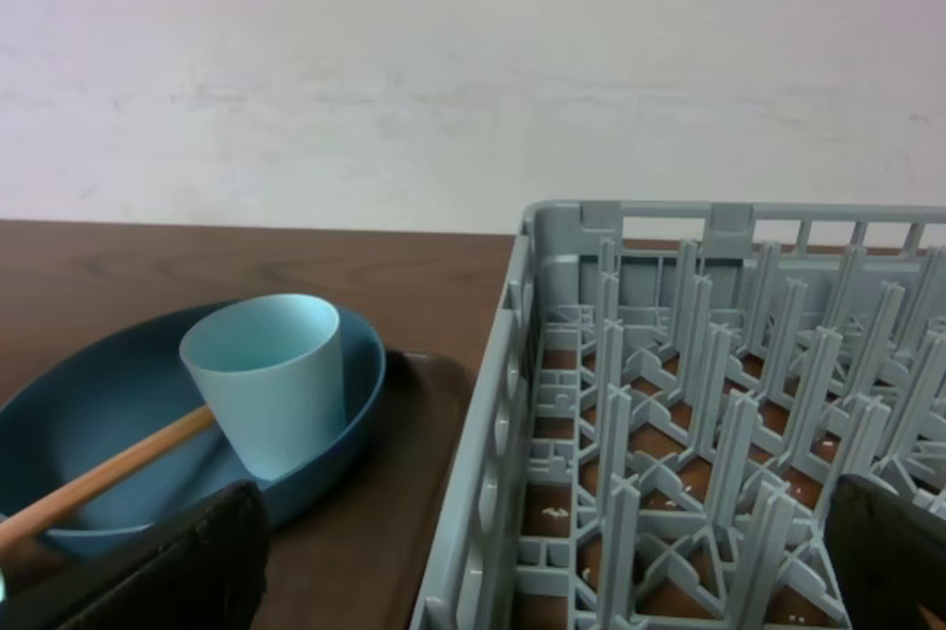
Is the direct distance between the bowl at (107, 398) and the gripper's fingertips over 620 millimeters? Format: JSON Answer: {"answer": false}
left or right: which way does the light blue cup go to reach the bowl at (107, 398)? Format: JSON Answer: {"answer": "left"}
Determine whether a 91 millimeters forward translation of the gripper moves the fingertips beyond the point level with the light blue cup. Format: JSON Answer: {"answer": false}
